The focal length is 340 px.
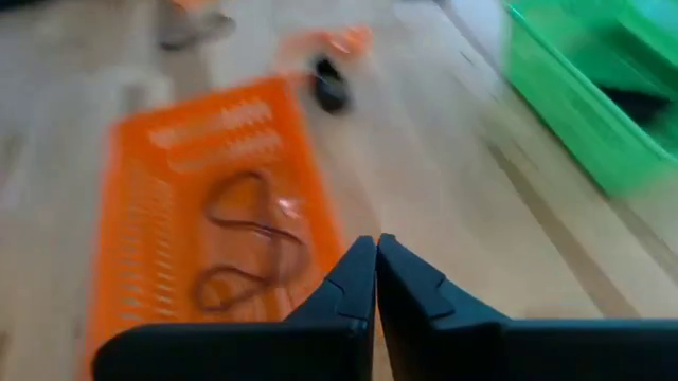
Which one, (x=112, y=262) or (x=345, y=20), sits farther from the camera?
(x=345, y=20)

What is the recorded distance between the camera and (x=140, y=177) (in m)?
0.212

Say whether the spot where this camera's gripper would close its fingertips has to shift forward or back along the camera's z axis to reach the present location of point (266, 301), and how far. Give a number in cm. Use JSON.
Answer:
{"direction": "forward", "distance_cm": 8.6}

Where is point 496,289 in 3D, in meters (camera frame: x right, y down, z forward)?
(0.083, 0.054, 0.189)

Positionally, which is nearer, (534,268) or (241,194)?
(534,268)

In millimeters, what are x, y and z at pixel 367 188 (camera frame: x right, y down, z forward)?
(14, -1, 232)

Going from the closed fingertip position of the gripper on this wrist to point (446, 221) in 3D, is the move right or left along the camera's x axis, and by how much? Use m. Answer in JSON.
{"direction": "right", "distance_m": 0.052}

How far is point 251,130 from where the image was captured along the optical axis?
23.4cm

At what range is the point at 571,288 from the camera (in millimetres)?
185

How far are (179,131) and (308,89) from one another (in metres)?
0.113

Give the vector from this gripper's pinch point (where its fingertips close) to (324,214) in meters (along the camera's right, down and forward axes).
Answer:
(-0.021, -0.007, 0.055)

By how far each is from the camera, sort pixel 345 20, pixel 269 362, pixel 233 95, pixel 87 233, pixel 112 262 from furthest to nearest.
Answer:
1. pixel 345 20
2. pixel 87 233
3. pixel 233 95
4. pixel 112 262
5. pixel 269 362

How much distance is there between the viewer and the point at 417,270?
0.078 metres

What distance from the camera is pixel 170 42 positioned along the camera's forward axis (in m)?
0.350

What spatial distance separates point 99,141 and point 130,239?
152mm

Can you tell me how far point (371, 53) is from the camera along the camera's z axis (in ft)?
1.007

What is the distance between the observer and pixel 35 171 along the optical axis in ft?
0.895

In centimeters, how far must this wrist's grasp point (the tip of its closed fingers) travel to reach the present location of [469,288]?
10.6

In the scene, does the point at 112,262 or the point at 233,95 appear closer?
the point at 112,262

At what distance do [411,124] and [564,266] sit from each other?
13.5 centimetres

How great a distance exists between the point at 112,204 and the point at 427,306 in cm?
18.1

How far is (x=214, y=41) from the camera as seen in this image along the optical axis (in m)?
0.342

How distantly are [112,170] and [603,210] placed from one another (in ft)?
0.940

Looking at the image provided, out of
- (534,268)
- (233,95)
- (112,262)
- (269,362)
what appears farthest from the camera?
(233,95)

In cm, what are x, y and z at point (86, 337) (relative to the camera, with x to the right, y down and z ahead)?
(-15.1, 8.5, 19.8)

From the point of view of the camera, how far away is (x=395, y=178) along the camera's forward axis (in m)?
0.234

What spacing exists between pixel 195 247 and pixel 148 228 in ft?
0.099
